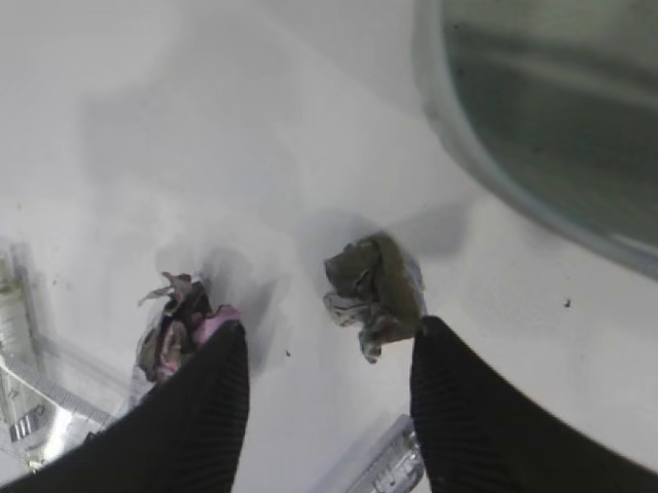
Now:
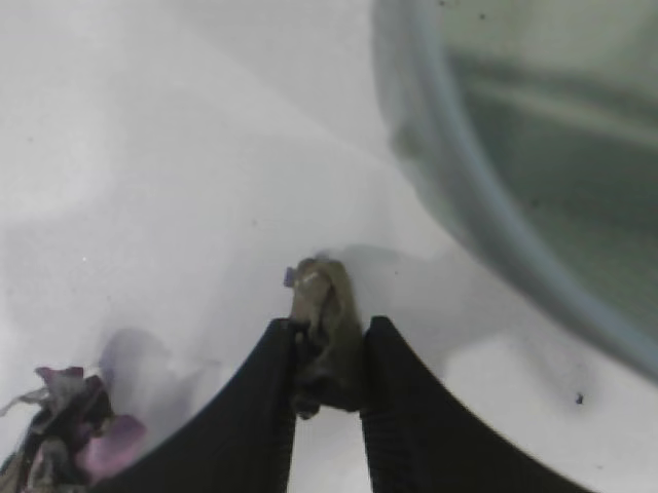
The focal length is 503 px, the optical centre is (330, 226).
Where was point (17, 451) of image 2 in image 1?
[156, 327]
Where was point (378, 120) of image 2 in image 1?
[411, 84]
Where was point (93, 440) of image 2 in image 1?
[207, 321]
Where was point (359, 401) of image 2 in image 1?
on the gripper
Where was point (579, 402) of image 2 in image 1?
[567, 305]
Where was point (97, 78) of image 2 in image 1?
[193, 56]
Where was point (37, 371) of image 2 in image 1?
[163, 274]
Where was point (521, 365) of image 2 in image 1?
[522, 276]
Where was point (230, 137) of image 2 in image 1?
[295, 100]
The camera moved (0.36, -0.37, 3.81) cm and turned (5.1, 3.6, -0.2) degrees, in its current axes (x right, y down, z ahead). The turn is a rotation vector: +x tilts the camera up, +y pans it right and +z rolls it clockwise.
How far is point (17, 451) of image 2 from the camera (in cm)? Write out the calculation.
Same point in image 1: (156, 327)
Lens distortion: small
Corrected for the turn = (156, 327) rotated by (-5.1, -3.6, 0.2) degrees = (115, 377)
Parallax in x = 115 − 17 = 98 px
Pixels from centre = 115 − 330 = -215 px
Depth = (focal length × move right − pixels from centre × move ahead) / parallax = (503 × 0.36 − (-215) × 3.81) / 98 = (181.08 − (-819.15)) / 98 = 1000.23 / 98 = 10.2 cm
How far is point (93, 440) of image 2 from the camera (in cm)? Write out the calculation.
Same point in image 1: (207, 321)
Lens distortion: small
Corrected for the turn = (207, 321) rotated by (-5.1, -3.6, 0.2) degrees = (169, 370)
Parallax in x = 169 − 93 = 76 px
Pixels from centre = 169 − 330 = -161 px
Depth = (focal length × move right − pixels from centre × move ahead) / parallax = (503 × 0.36 − (-161) × 3.81) / 76 = (181.08 − (-613.41)) / 76 = 794.49 / 76 = 10.5 cm
